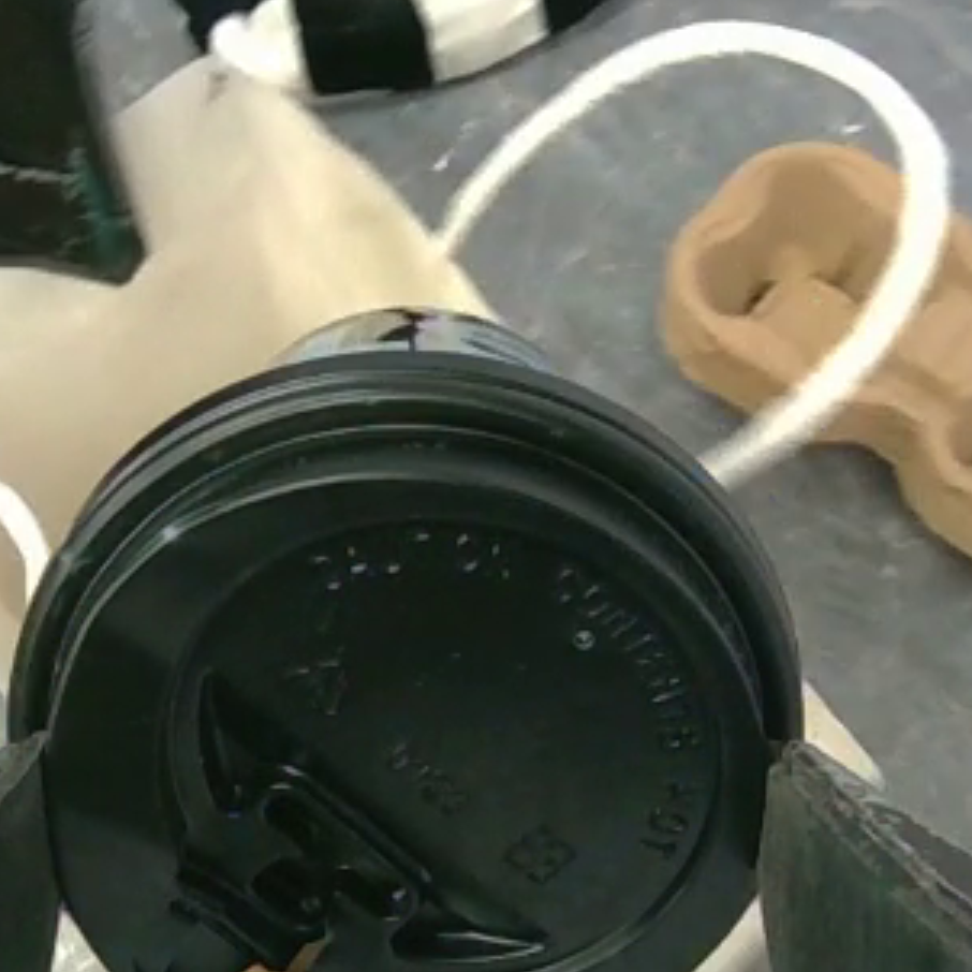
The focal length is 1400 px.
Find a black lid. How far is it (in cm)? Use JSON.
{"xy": [400, 690], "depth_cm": 14.6}
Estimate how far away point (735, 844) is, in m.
0.15
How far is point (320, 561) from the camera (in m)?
0.14
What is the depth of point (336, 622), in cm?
14.2
